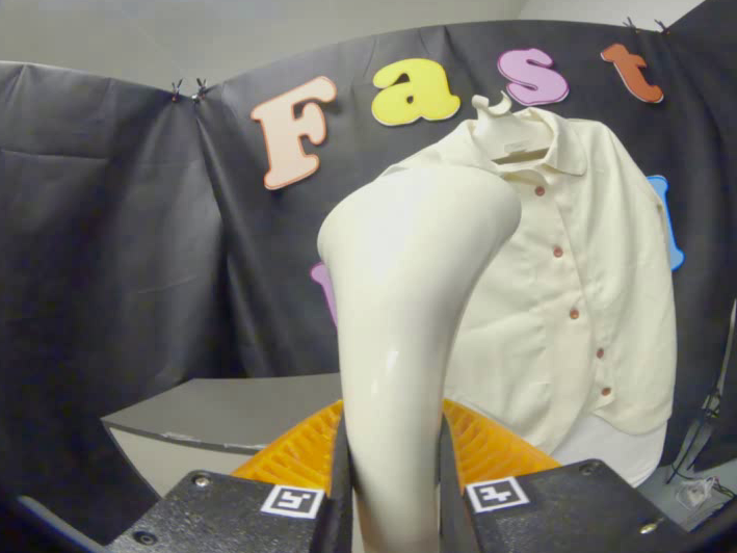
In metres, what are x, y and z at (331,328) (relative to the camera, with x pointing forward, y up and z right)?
(0.837, -0.150, -0.094)

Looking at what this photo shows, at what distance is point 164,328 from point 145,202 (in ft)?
1.179

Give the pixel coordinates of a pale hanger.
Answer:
(497, 129)

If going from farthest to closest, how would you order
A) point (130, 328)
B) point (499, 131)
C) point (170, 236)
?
point (170, 236) → point (130, 328) → point (499, 131)

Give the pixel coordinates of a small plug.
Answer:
[700, 482]

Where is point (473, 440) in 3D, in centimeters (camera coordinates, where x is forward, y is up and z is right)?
(9.9, -6.4, 3.4)

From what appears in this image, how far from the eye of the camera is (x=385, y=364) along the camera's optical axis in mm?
106

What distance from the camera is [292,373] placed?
2.829 feet

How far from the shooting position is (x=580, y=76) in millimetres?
669

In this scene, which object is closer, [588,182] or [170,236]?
[588,182]

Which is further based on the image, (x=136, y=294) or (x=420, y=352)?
(x=136, y=294)

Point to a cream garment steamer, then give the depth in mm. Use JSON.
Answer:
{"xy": [403, 326], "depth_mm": 107}

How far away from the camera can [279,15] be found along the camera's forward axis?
3.947 ft

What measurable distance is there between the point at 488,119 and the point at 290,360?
777 millimetres

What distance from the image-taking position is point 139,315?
2.130 ft

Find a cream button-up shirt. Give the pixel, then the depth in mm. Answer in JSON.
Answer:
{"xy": [585, 285], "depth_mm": 384}

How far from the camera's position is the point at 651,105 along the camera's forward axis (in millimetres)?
622

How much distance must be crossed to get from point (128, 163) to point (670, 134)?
153.1 cm

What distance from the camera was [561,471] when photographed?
64mm

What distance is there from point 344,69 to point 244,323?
0.834 meters

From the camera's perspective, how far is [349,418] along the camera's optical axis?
11.0 cm
